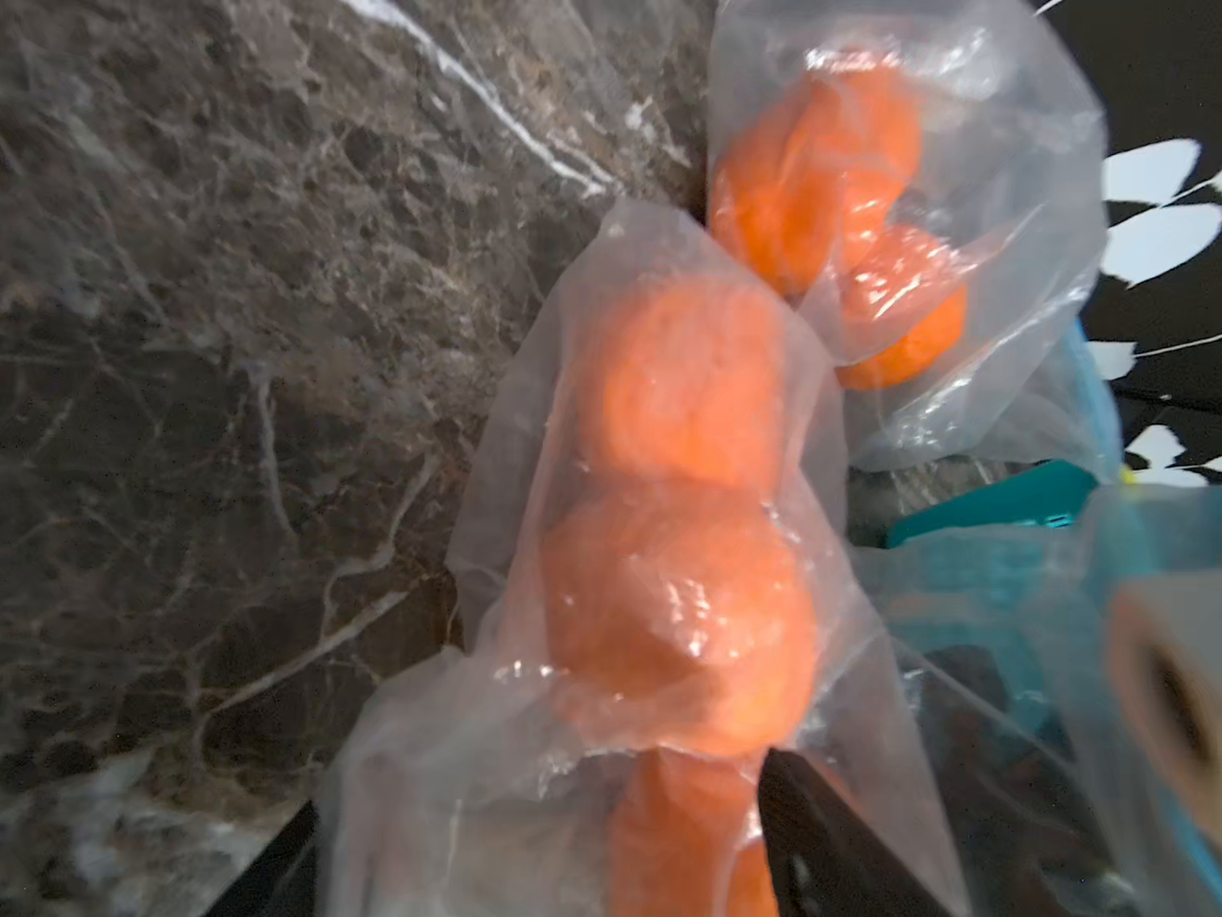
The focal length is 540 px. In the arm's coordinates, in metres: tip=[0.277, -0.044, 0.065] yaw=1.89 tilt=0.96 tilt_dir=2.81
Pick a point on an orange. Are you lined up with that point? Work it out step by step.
Orange: at (683, 632)
Spot straight below the gripper: (423, 729)
Error right in the image ≈ 0.026 m
Error up in the image ≈ 0.022 m
Image right, in the arm's axes = (cos(yaw), sin(yaw)) = (cos(1.89), sin(1.89)) = (-0.314, 0.949)
Image up, in the arm's axes = (-sin(yaw), cos(yaw)) = (-0.949, -0.314)
Move = error right × image right + error up × image up = 0.026 × (-0.314, 0.949) + 0.022 × (-0.949, -0.314) = (-0.029, 0.018) m
Target = tip + move = (0.277, -0.044) + (-0.029, 0.018) = (0.248, -0.026) m
Distance to move = √((-0.029)² + 0.018²) = 0.034 m
Lined up (within 0.02 m)? 0.034 ≥ 0.02, so no
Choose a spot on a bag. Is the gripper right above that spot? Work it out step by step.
Bag: at (909, 126)
Spot straight below the gripper: (423, 729)
Error right in the image ≈ 0.155 m
Error up in the image ≈ 0.204 m
Image right, in the arm's axes = (cos(yaw), sin(yaw)) = (cos(1.89), sin(1.89)) = (-0.314, 0.949)
Image up, in the arm's axes = (-sin(yaw), cos(yaw)) = (-0.949, -0.314)
Move = error right × image right + error up × image up = 0.155 × (-0.314, 0.949) + 0.204 × (-0.949, -0.314) = (-0.242, 0.083) m
Target = tip + move = (0.277, -0.044) + (-0.242, 0.083) = (0.035, 0.039) m
Distance to move = √((-0.242)² + 0.083²) = 0.256 m
Lined up (within 0.02 m)? 0.256 ≥ 0.02, so no
